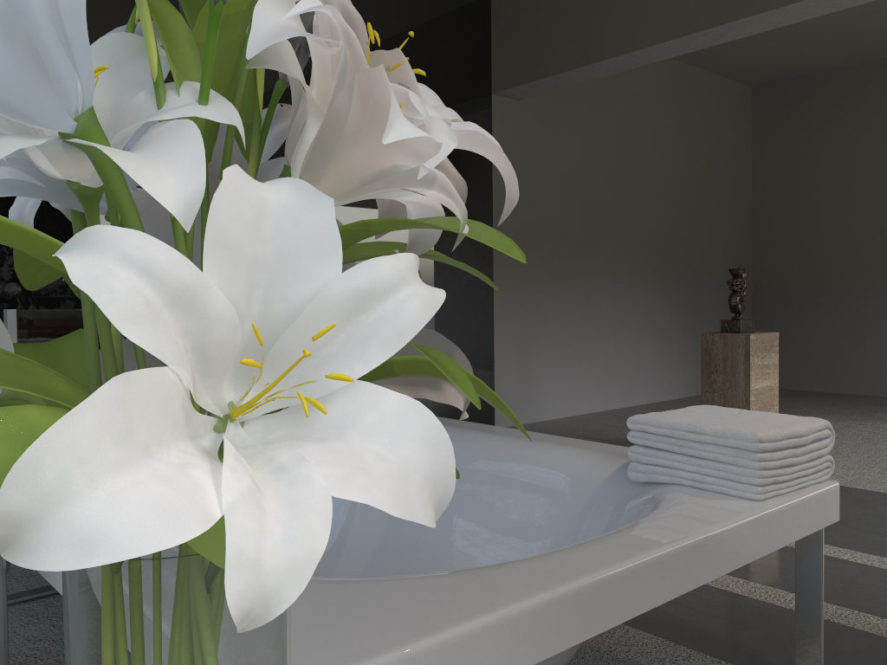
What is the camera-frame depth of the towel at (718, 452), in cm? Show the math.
Opposite edges: (628, 439), (834, 464)
Physical span parallel to the image plane ≈ 44.6 cm
Span in the image = √((834 - 628)² + (464 - 439)²) = 208 px
Focal length ≈ 770 px
Depth = focal length · physical span / span in the image = 770 · 44.6 / 208 = 165.1 cm
